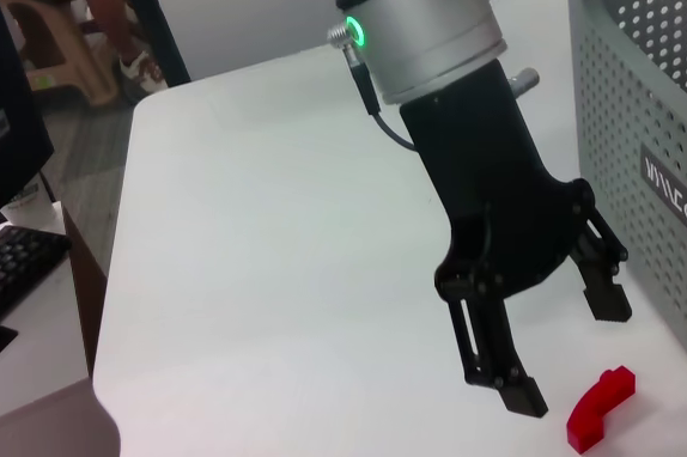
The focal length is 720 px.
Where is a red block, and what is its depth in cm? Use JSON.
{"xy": [600, 408], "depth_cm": 37.7}
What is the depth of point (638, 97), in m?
0.35
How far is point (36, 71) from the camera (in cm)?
241.1
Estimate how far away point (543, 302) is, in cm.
44.4
